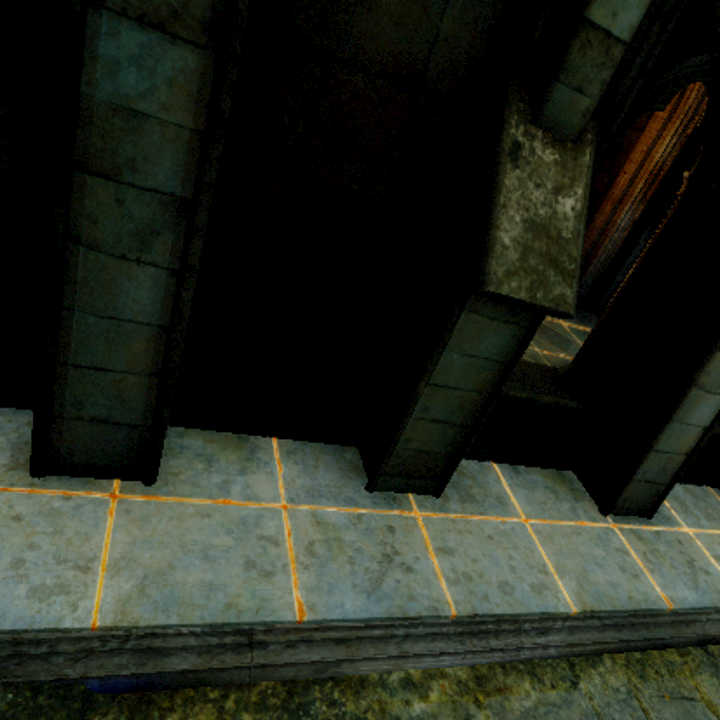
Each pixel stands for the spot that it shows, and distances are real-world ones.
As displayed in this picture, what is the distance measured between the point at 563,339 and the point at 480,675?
502 cm

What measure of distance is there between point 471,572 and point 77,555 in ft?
8.78

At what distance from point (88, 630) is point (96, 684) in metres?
0.30

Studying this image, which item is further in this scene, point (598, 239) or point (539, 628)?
point (598, 239)

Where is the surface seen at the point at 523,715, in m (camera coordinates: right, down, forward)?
(1.13, 2.46, 3.57)

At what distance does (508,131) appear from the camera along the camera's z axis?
3.51 metres

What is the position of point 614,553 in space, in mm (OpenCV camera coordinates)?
(2394, 1828, 4898)

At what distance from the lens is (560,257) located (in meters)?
3.62

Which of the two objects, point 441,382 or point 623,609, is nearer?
point 441,382

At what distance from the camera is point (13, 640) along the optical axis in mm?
2869

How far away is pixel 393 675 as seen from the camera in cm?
354

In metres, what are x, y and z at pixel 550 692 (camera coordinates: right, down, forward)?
(1.39, 2.44, 3.77)

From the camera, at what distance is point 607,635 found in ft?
14.1

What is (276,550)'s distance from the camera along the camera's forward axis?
12.3 ft

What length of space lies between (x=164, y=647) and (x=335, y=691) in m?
1.06

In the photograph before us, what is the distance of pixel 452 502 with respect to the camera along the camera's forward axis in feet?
15.6

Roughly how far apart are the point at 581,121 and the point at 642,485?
3.56 m

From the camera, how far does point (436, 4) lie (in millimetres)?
3377

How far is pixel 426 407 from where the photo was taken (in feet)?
13.6

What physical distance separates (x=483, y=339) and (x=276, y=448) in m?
1.93

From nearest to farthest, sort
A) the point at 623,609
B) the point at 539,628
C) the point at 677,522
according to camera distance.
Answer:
1. the point at 539,628
2. the point at 623,609
3. the point at 677,522

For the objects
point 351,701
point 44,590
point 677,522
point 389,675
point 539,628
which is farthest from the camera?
point 677,522

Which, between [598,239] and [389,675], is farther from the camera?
[598,239]
